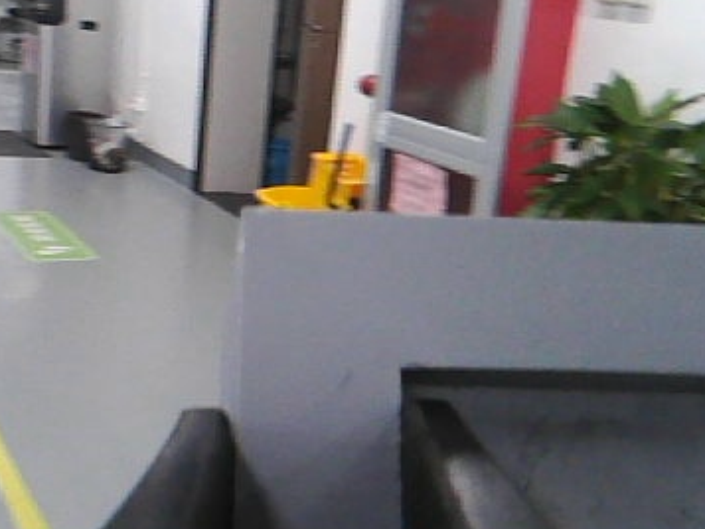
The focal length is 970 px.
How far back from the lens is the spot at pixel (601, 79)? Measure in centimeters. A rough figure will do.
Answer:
292 centimeters, roughly.
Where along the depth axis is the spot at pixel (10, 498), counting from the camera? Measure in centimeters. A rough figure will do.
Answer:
212 centimeters or so.
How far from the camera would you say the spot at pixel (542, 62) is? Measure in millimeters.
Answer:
It's about 2952 millimeters away.
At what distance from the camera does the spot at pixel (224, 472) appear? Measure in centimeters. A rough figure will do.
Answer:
The depth is 12 centimeters.
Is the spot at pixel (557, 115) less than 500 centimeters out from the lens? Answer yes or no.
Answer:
Yes.
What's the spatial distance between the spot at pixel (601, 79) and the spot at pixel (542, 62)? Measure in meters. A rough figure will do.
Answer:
Roughly 0.18 meters in a straight line.
